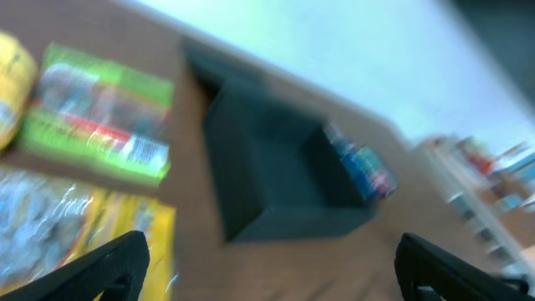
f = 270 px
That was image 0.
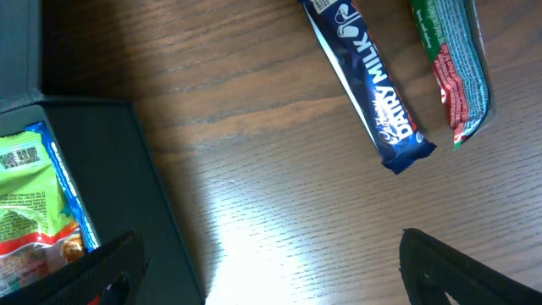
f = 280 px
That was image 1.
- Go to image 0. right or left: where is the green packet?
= left
